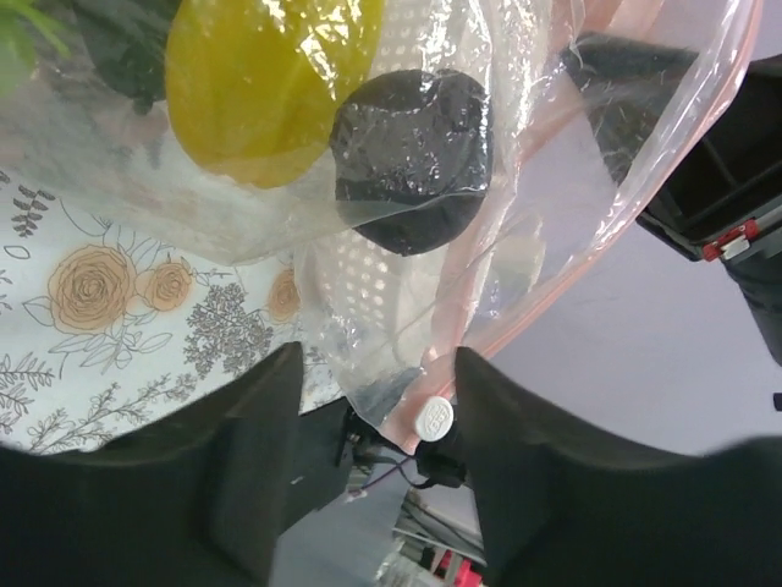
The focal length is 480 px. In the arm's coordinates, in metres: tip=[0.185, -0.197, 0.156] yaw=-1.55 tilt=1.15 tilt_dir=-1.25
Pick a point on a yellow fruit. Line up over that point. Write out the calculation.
Yellow fruit: pixel (262, 72)
Spot straight below the gripper: (76, 259)
Offset right in the picture ≈ 0.003 m
Offset up in the picture ≈ 0.078 m
Picture right, in the arm's axes = (cos(yaw), sin(yaw)) = (cos(-1.55), sin(-1.55)) = (0.021, -1.000)
Picture up, in the arm's axes = (-sin(yaw), cos(yaw)) = (1.000, 0.021)
Move = offset right × picture right + offset up × picture up = 0.003 × (0.021, -1.000) + 0.078 × (1.000, 0.021) = (0.078, -0.001) m
Target = tip + move = (0.185, -0.197) + (0.078, -0.001) = (0.263, -0.198) m
Distance to move = √(0.078² + (-0.001)²) = 0.078 m
Lined up before moving (within 0.02 m)? 0.078 ≥ 0.02, so no
